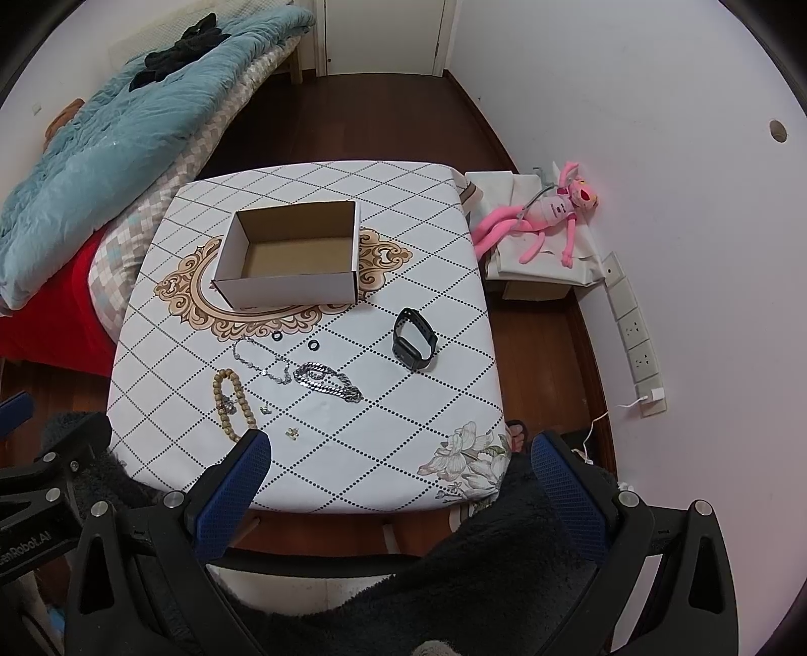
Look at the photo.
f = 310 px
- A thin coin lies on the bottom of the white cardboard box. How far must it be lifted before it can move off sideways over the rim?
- Roughly 6.6 cm.
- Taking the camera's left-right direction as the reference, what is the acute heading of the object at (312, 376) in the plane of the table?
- Roughly 17 deg.
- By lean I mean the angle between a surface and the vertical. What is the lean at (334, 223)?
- Roughly 3 deg.
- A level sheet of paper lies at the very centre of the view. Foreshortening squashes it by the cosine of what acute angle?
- Roughly 25 deg.
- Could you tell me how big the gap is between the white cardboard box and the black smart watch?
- Roughly 5.4 cm.
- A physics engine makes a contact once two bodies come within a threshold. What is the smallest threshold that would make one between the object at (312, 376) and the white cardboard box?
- Roughly 7.5 cm.
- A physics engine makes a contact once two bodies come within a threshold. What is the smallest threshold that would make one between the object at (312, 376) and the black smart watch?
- Roughly 5.8 cm.
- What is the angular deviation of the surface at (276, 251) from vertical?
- Roughly 88 deg.
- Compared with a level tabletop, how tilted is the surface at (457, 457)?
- Roughly 0 deg.
